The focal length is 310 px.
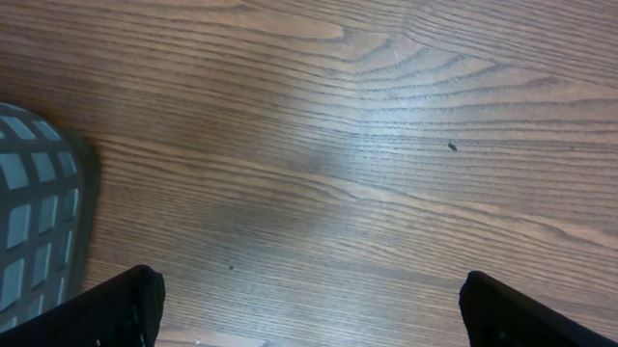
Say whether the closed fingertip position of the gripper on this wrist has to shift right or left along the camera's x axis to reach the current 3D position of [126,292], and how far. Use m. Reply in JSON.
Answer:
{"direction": "left", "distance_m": 0.046}

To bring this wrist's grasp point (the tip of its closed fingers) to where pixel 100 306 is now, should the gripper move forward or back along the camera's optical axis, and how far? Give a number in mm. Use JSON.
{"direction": "back", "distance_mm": 25}

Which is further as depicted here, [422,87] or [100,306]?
[422,87]

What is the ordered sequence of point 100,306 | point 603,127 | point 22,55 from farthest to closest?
point 603,127 > point 22,55 > point 100,306

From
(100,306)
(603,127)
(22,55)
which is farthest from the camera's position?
(603,127)

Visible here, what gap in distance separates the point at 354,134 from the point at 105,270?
9.79 inches

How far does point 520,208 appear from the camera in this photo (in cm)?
27.7

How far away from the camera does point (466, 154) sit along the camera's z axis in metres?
0.269

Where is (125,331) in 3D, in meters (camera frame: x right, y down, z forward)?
(-0.048, 0.041, 0.081)

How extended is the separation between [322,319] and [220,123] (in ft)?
0.647

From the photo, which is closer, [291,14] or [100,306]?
[100,306]

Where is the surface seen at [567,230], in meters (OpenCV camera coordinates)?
(0.233, 0.051, 0.282)

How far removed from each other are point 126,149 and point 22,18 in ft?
0.407

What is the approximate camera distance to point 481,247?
0.282 metres

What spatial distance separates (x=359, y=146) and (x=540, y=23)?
0.587 feet

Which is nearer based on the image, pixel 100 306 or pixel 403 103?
pixel 100 306

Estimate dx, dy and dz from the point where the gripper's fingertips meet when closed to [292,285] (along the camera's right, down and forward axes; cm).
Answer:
(-1.6, 6.6, 18.7)

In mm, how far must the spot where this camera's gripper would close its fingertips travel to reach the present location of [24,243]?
177

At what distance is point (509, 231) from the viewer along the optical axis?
280 mm

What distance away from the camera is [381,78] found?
25.7 cm

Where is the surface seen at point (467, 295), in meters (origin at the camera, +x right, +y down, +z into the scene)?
(0.047, 0.036, 0.094)

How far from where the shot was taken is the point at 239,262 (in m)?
0.277

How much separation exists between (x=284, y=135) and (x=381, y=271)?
5.87 inches

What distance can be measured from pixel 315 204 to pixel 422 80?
0.450 ft

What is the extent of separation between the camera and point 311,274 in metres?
0.281

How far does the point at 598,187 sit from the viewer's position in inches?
10.90

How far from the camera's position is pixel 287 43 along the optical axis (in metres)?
0.251
